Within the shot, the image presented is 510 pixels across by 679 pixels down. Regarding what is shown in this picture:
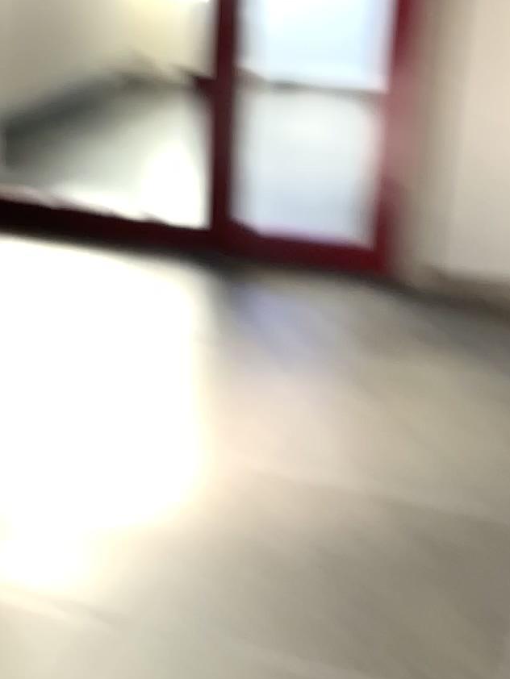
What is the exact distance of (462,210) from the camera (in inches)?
154

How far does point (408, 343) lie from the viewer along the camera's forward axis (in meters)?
3.67

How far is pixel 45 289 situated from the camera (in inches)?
155

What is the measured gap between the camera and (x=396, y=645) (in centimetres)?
231

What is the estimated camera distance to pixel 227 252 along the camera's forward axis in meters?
4.27

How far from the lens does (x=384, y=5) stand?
150 inches

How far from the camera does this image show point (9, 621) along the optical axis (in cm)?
231

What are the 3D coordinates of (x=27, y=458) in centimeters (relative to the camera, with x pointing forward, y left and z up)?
(290, 51, -27)

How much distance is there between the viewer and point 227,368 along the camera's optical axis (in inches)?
136

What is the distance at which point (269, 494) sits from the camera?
280 centimetres
